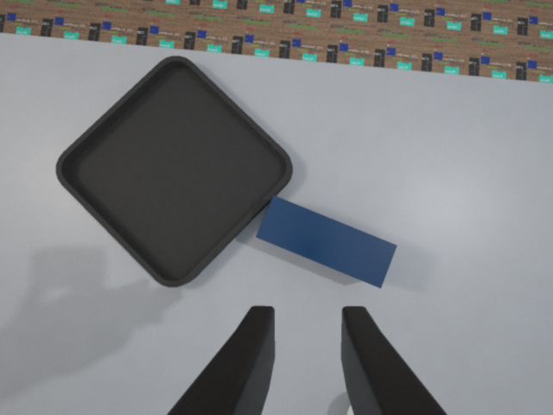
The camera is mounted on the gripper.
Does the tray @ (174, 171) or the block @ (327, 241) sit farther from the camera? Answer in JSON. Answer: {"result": "tray"}
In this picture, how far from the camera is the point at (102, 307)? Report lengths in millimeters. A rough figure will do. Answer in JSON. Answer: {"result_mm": 394}
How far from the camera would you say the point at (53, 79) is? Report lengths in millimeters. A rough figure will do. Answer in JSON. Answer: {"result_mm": 429}
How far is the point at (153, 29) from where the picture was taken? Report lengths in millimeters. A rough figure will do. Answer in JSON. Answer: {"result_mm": 1410}
